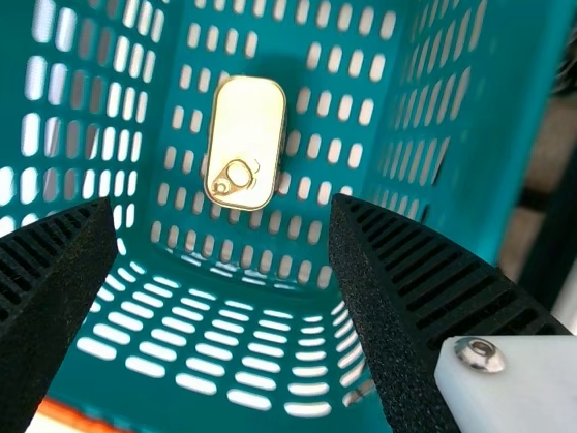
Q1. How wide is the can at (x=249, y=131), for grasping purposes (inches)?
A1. 2.3 inches.

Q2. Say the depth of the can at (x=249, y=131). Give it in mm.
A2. 315 millimetres.

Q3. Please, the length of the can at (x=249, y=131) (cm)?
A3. 10.4 centimetres.

